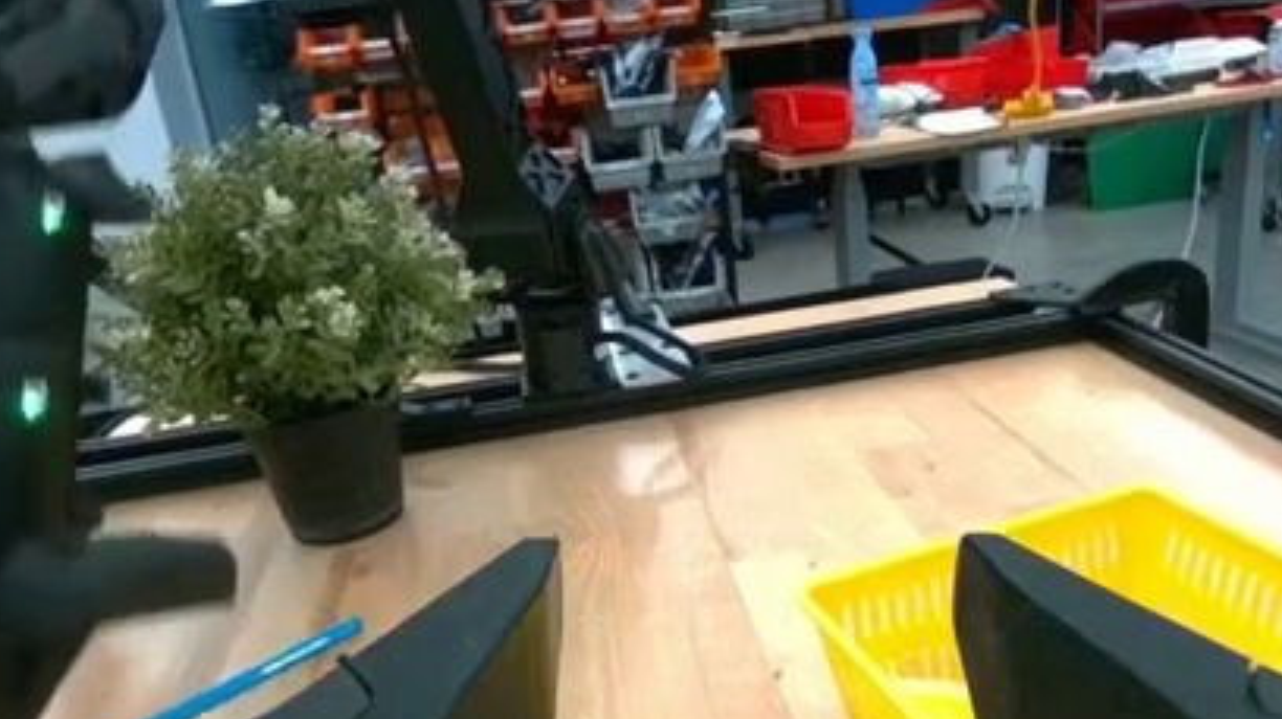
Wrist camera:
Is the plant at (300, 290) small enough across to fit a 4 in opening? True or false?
False

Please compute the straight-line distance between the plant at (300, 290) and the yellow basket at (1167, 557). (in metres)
About 0.391 m

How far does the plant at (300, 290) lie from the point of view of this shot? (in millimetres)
About 481 mm

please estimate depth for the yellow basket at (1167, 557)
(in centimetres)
About 37.5 cm

